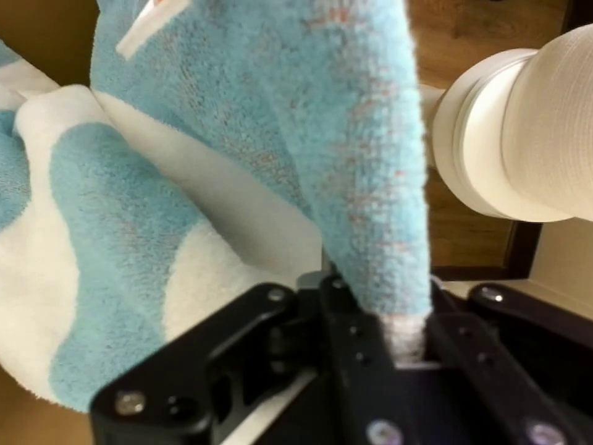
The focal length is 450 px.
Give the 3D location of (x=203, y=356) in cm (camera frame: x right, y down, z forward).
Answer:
(-2.0, 2.9, 9.6)

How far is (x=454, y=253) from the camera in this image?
5.186ft

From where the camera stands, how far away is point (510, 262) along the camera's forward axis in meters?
1.662

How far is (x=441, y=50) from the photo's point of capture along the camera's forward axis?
4.307ft

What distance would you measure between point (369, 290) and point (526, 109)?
0.847 metres

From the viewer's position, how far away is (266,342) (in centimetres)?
11.5

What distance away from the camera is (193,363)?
0.307ft

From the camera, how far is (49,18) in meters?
0.454

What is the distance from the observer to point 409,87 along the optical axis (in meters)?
0.110

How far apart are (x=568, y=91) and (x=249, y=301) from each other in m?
0.813

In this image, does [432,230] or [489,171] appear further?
[432,230]

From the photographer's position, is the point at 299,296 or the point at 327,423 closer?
the point at 327,423

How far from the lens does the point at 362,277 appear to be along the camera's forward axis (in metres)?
0.121

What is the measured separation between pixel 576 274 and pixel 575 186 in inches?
31.88

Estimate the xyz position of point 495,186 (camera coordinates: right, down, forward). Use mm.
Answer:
(391, -71, 917)

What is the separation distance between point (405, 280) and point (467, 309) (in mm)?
21

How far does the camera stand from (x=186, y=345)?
0.100 m

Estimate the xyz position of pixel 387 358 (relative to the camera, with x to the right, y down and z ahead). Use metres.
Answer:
(0.018, 0.027, 0.091)

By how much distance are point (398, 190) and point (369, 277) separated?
24mm

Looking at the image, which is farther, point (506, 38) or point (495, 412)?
point (506, 38)

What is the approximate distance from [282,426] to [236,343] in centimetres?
2.4

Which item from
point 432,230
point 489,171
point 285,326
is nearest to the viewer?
point 285,326

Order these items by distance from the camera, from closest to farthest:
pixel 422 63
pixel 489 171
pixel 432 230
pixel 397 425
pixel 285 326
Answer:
pixel 397 425 < pixel 285 326 < pixel 489 171 < pixel 422 63 < pixel 432 230
